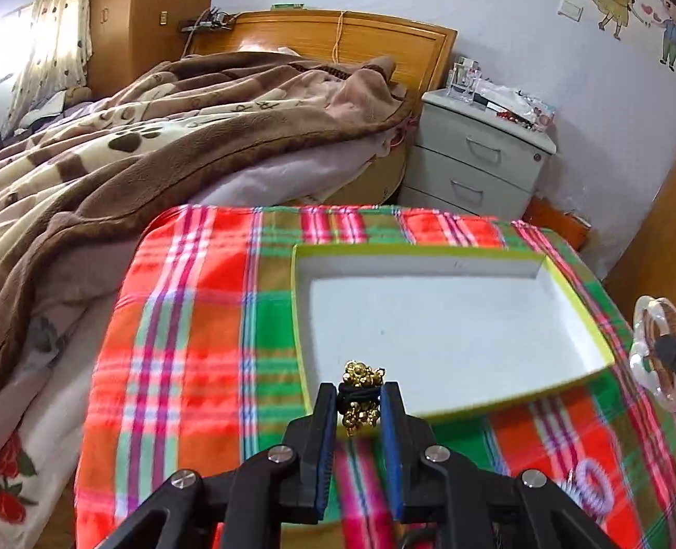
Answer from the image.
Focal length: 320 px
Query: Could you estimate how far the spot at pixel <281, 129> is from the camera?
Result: 0.544 meters
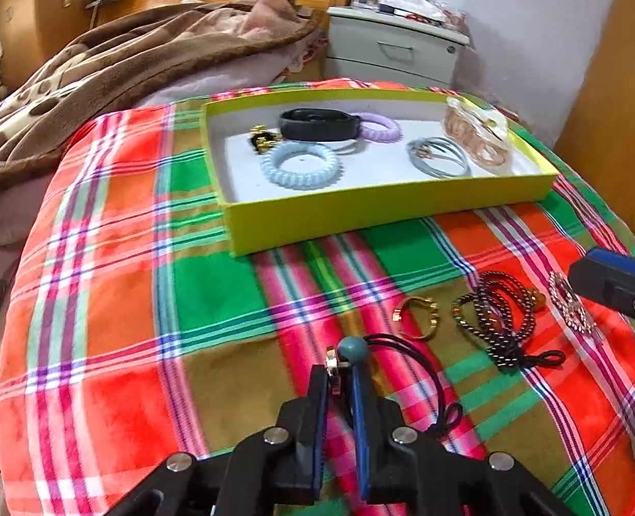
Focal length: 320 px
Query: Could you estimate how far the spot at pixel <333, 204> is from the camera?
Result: 0.157 meters
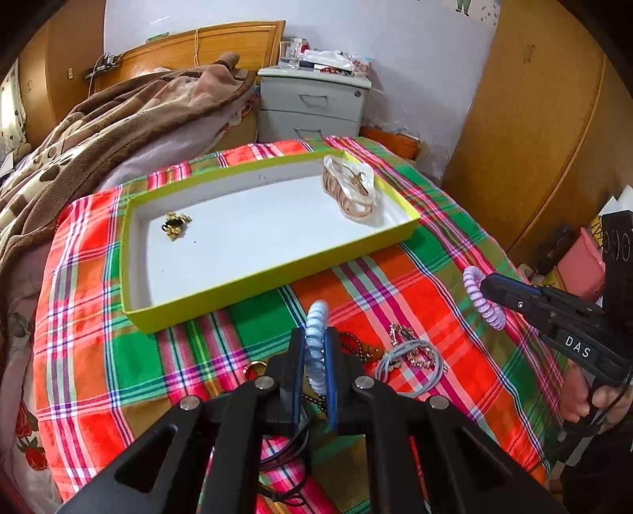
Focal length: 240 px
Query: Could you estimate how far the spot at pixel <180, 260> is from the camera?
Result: 0.197 meters
